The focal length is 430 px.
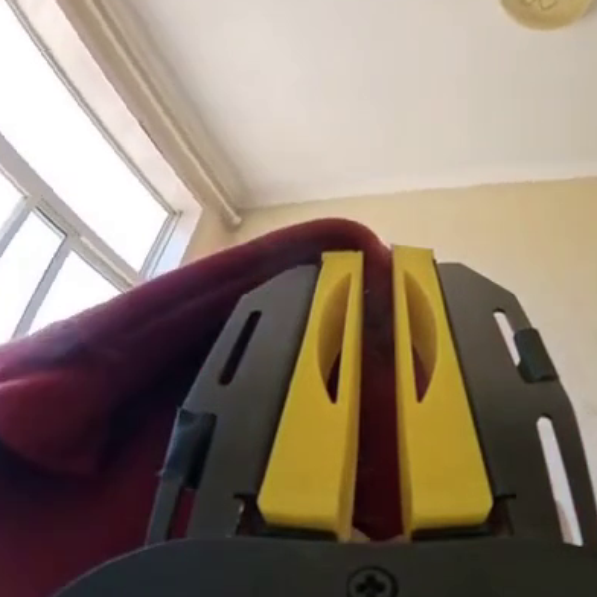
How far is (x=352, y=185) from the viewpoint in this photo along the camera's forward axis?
107.01 inches

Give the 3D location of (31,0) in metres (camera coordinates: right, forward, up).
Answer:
(-1.416, 1.612, 1.413)

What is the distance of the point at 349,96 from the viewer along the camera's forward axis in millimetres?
2135

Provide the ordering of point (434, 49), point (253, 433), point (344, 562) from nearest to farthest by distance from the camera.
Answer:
1. point (344, 562)
2. point (253, 433)
3. point (434, 49)

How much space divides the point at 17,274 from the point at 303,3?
187.8cm

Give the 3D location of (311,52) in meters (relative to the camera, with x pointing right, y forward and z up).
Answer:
(0.031, 1.953, 1.243)

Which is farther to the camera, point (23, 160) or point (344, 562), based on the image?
point (23, 160)

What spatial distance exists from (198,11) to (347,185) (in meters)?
1.410

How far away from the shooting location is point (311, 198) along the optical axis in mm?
2924

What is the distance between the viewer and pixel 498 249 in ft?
6.746

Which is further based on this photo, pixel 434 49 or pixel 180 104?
pixel 180 104

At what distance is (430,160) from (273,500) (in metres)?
2.561

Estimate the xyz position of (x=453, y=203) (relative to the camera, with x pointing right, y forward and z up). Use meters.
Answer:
(0.903, 2.351, 0.558)

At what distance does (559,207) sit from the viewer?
1.987 m

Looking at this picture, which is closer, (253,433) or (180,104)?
(253,433)

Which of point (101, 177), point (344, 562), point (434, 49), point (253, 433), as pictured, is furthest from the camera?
point (101, 177)

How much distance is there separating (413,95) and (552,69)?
73.1cm

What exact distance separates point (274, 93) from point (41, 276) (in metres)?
1.581

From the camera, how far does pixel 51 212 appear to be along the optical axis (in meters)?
1.989

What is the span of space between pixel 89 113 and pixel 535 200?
102.29 inches

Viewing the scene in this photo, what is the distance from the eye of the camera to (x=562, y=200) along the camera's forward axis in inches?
78.85

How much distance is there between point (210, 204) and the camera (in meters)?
2.899

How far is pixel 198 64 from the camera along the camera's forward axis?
7.182 feet
